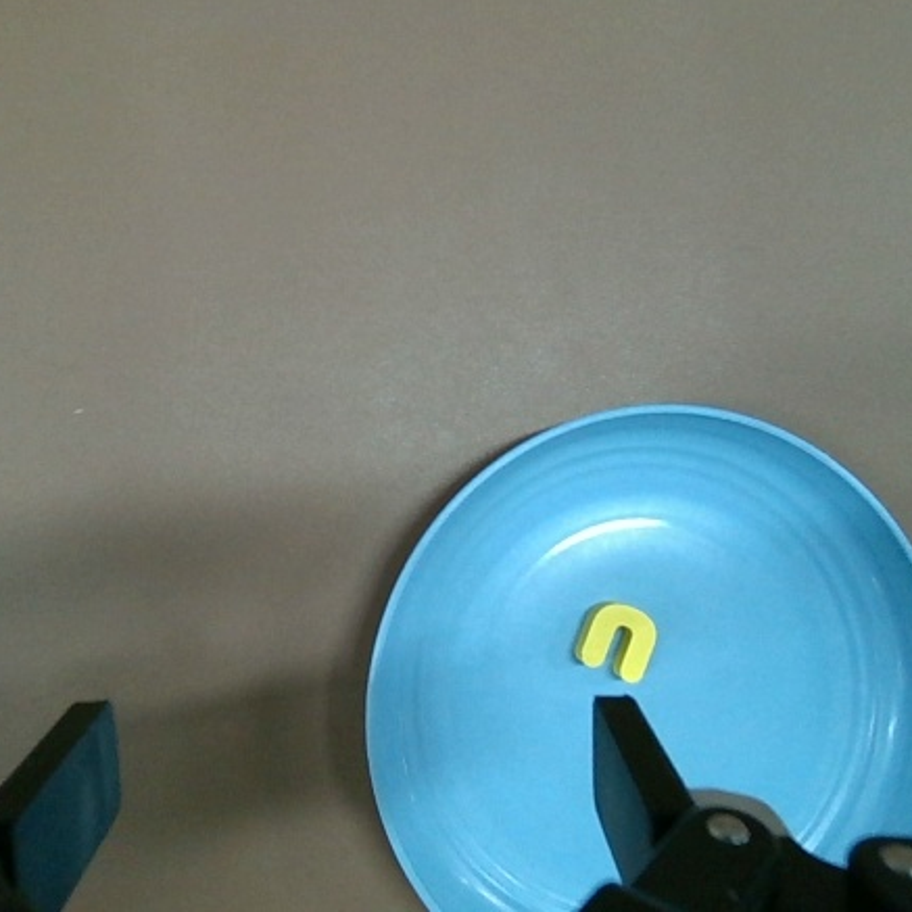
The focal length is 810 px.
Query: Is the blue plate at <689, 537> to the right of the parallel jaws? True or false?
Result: True.
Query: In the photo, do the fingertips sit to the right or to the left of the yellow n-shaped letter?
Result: Left.
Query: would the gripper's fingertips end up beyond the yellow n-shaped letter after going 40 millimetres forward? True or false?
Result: False.
